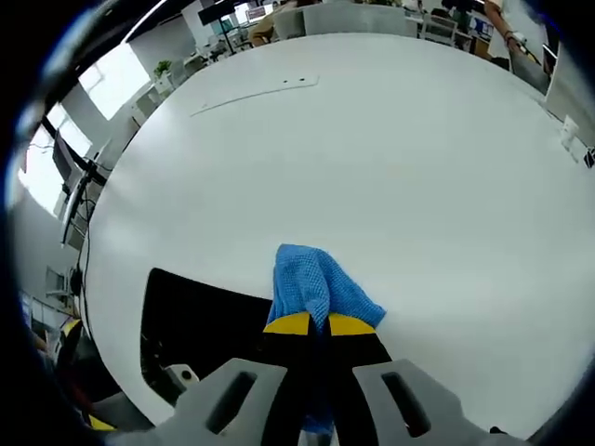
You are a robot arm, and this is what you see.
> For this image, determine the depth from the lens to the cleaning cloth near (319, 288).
10.9 cm
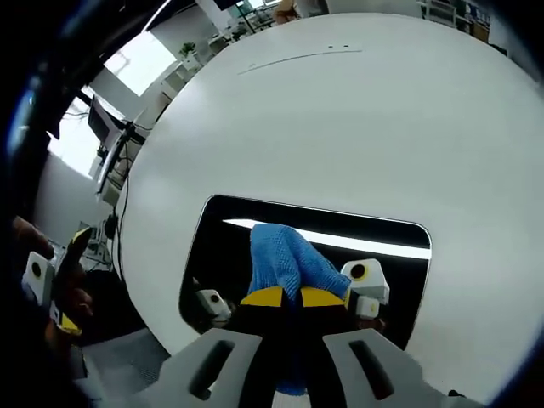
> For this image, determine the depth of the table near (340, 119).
17.1 cm
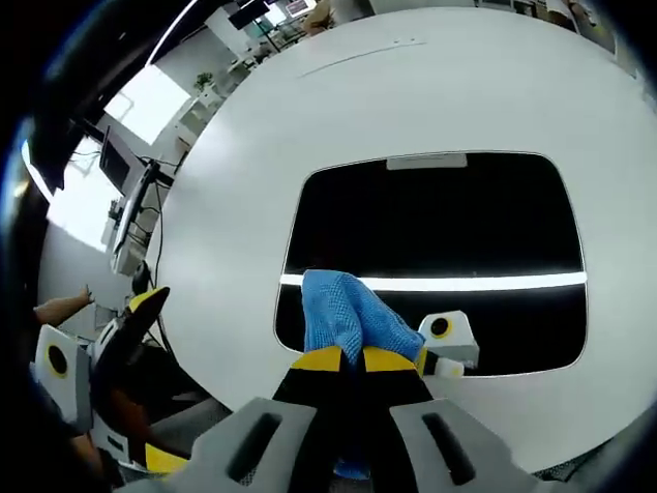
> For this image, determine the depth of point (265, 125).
31.4 cm
